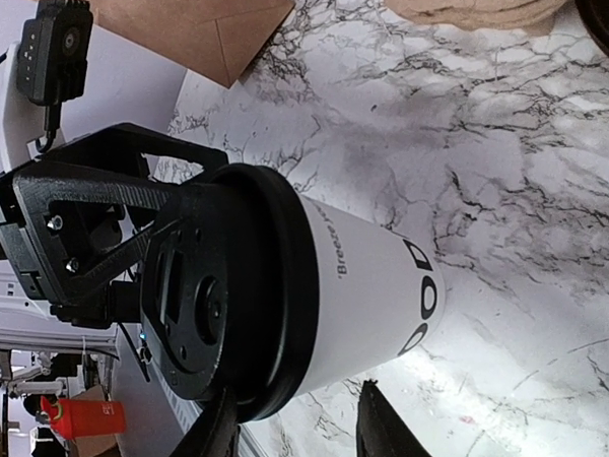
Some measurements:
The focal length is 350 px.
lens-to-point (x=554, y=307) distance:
4.8 inches
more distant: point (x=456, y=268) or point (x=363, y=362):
Point (x=456, y=268)
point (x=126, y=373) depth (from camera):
23.5 inches
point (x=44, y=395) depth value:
39.0 inches
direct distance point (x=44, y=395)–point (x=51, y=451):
119.3 inches
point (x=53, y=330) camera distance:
23.1 inches
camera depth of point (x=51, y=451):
103.0 inches
